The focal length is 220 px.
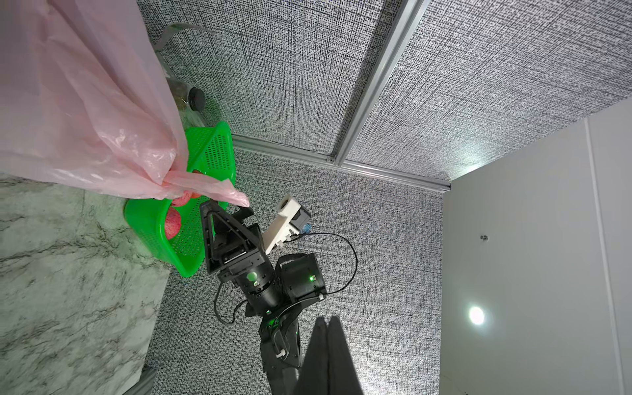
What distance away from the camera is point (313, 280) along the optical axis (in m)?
0.342

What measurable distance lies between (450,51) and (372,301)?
705 mm

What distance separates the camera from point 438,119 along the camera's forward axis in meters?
0.575

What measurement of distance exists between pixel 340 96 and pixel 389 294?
0.645 meters

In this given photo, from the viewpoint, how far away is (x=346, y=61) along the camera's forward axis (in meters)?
0.460

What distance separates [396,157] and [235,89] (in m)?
0.551

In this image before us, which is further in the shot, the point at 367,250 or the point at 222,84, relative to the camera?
the point at 367,250

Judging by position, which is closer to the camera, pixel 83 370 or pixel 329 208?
pixel 83 370

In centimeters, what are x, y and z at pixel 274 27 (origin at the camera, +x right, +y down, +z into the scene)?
(-9.2, -30.7, 41.5)

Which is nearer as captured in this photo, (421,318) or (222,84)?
(222,84)

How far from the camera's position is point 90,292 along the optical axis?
0.398 meters

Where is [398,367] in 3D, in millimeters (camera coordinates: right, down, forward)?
(255, 529, 751)

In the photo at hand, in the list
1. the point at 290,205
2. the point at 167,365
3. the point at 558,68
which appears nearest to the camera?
the point at 290,205

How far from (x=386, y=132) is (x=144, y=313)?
0.796 metres

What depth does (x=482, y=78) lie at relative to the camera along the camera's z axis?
44.9 centimetres

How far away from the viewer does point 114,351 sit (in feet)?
1.574

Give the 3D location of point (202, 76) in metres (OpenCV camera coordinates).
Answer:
(-0.301, -0.293, 0.552)

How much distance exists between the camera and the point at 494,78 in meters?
0.445

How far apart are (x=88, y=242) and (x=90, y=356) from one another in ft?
0.727

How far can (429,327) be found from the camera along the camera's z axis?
2.609 feet

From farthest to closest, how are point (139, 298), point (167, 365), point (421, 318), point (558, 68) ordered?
1. point (421, 318)
2. point (167, 365)
3. point (139, 298)
4. point (558, 68)

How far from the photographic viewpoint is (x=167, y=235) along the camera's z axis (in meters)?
0.486

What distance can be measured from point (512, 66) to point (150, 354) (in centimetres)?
113.5
